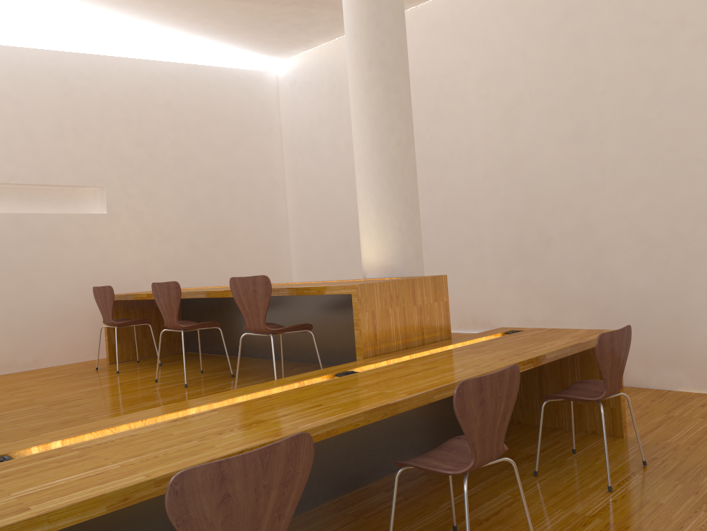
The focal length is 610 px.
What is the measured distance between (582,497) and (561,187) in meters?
2.92

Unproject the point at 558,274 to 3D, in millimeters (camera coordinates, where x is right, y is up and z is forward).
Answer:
(1688, -71, 5033)

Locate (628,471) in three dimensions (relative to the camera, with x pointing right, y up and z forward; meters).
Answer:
(1.32, -0.98, 2.93)

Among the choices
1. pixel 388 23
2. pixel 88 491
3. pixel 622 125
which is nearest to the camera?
pixel 88 491

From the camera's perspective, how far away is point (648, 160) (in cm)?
449

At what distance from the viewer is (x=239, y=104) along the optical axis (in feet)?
23.2

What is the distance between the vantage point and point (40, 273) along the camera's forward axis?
5.47 metres

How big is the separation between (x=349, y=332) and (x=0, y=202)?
139 inches

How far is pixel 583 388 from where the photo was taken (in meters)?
3.08

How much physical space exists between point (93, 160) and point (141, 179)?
49cm

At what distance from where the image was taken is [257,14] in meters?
5.92

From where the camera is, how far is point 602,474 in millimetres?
2916

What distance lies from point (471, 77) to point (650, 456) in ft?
11.9

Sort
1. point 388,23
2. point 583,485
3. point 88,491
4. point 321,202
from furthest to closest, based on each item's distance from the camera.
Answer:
point 321,202 > point 388,23 > point 583,485 > point 88,491

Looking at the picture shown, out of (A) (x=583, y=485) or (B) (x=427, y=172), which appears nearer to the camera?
(A) (x=583, y=485)

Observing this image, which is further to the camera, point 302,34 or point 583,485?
point 302,34

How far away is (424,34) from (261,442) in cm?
504

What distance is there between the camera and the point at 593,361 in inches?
139

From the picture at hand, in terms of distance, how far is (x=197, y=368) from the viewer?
15.5 ft

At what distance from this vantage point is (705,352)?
169 inches

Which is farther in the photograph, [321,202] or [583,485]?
[321,202]

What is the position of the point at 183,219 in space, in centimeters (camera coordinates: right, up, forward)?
(-181, 49, 650)

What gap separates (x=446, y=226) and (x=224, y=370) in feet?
8.23
